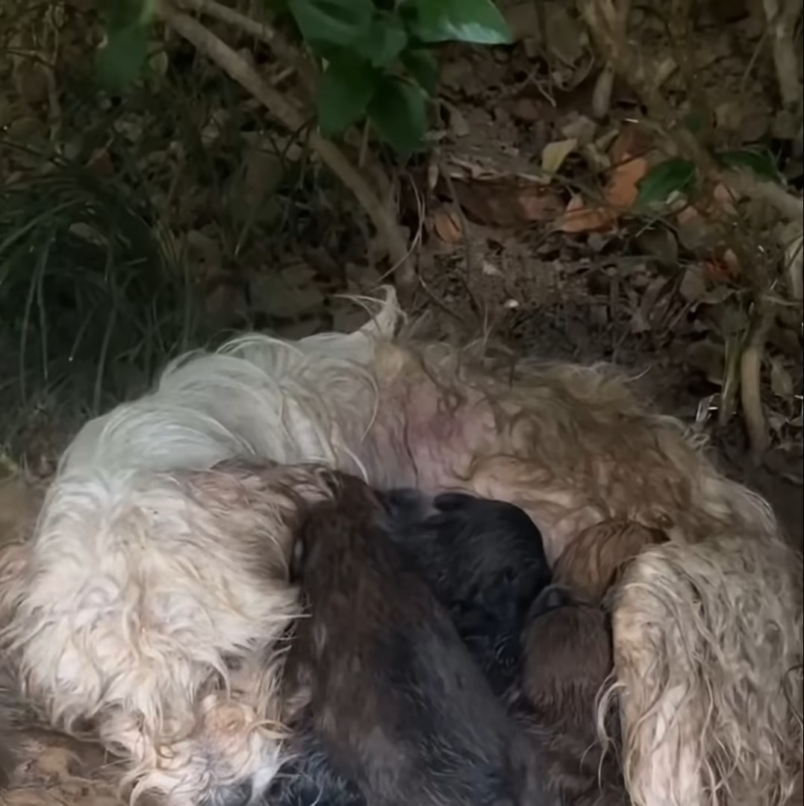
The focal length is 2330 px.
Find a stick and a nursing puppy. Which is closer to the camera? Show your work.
Stick: pixel (754, 385), depth ≈ 163.8 cm
Nursing puppy: pixel (475, 571), depth ≈ 140.5 cm
Comparison: 140.5 < 163.8
Closer to the camera: nursing puppy
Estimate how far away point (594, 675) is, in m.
1.368
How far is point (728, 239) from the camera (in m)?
1.604
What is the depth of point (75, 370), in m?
1.434
